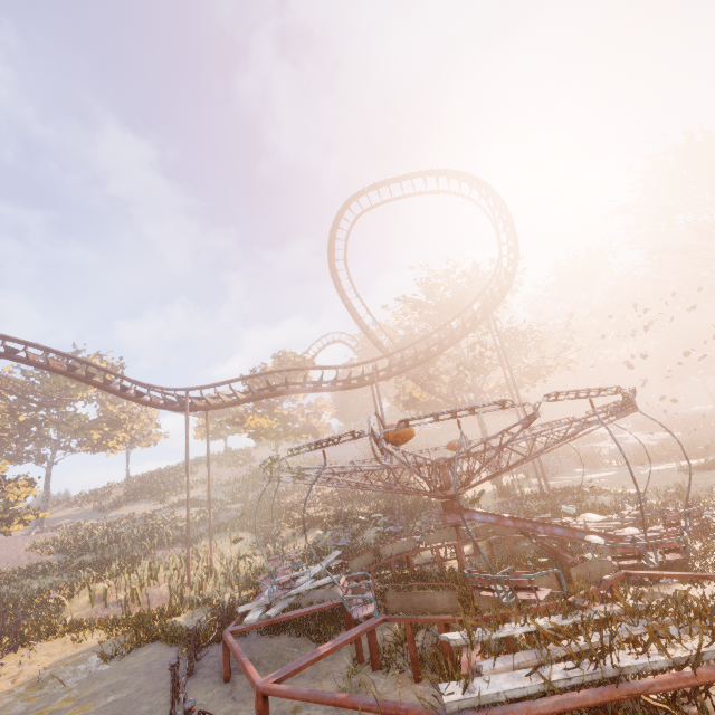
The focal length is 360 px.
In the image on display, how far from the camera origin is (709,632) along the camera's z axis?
14.1 ft

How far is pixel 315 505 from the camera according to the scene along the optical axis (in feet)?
107

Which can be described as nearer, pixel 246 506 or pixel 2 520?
pixel 2 520

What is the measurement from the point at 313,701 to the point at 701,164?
8021 centimetres

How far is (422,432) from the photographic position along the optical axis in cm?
7525

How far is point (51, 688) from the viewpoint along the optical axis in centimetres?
856

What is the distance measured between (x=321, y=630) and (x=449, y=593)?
15.7ft

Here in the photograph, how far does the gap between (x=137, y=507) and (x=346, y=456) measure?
27901 mm

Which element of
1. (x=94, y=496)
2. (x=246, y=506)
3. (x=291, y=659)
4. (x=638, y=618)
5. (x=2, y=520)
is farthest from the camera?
(x=94, y=496)

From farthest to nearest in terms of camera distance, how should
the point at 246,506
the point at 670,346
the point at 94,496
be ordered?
1. the point at 670,346
2. the point at 94,496
3. the point at 246,506

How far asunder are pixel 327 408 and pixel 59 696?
35573 millimetres

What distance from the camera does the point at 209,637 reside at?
9883mm

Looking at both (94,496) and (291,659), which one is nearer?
(291,659)

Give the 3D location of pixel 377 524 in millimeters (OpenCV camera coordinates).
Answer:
(1157, 9884, 21156)

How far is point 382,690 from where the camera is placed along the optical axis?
252 inches

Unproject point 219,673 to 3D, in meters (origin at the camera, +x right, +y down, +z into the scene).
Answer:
(-3.03, 6.94, 7.86)

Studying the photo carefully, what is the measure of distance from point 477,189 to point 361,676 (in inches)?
949

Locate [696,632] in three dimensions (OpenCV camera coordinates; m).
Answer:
(4.24, 3.44, 4.47)

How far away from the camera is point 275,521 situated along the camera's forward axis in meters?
27.3

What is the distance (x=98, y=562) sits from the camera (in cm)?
2288

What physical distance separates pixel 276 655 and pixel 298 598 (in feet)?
11.8

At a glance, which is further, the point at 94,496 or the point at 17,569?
the point at 94,496

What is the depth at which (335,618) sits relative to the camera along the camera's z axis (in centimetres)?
1028
